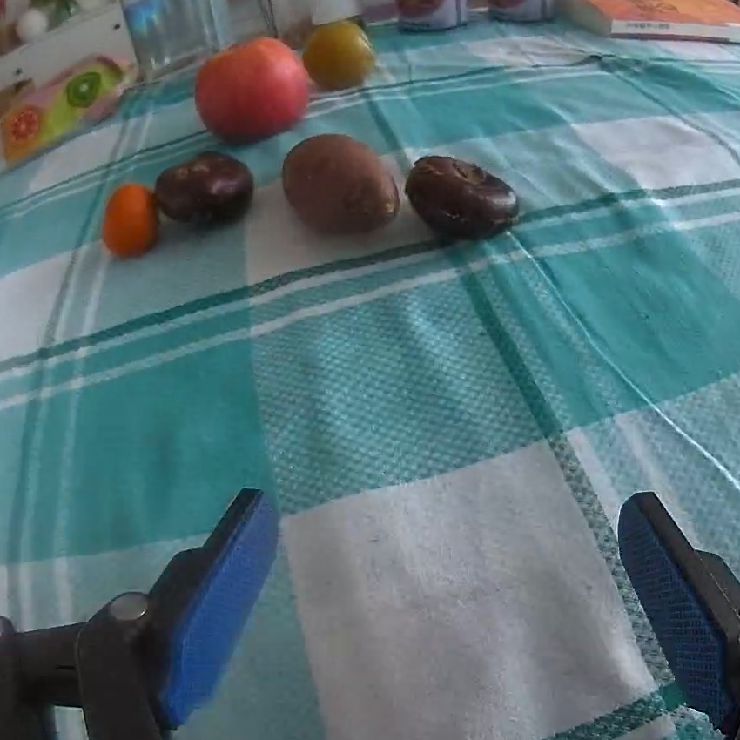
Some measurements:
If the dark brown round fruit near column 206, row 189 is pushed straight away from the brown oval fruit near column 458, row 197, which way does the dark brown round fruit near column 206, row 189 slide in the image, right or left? Left
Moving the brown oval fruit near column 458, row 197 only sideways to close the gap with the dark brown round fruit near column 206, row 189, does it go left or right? Left
